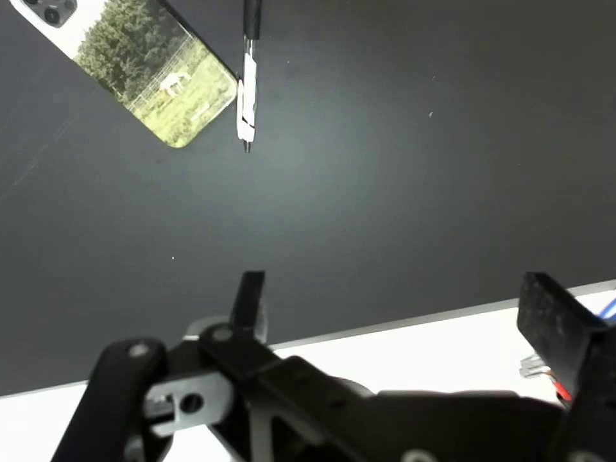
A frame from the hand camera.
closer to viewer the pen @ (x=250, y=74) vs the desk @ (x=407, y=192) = The pen.
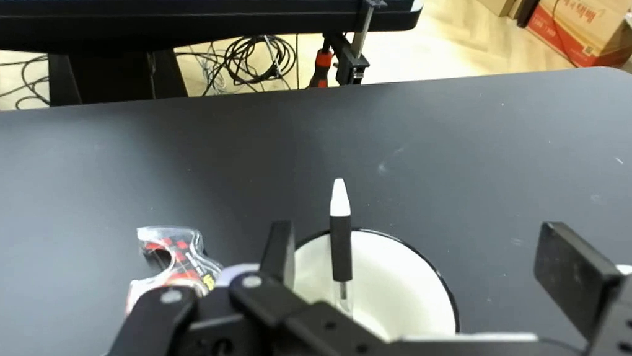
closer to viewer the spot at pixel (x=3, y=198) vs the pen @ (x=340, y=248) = The pen @ (x=340, y=248).
